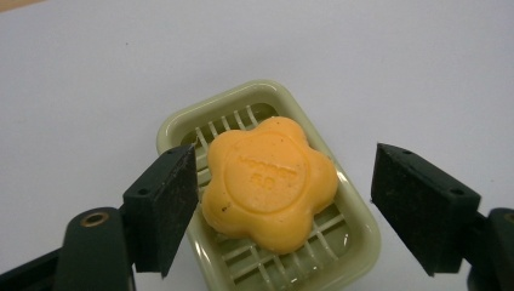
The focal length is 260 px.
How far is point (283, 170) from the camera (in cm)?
11.9
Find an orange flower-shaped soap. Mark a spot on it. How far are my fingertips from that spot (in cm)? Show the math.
Where the fingertips would meet: at (279, 163), depth ≈ 11.4 cm
Orange flower-shaped soap: at (272, 187), depth ≈ 11.6 cm
Forward = object depth - fingertip depth = 11.6 - 11.4 = 0.2 cm
Right of the fingertips ≈ -0.3 cm
Down from the fingertips ≈ 1.1 cm
Total distance = √(forward² + right² + down²) = √(0.2² + (-0.3)² + 1.1²) = 1.2 cm
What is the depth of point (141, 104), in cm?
20.0
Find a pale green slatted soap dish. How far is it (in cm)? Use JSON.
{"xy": [336, 257], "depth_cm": 13.5}
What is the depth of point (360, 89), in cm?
20.1
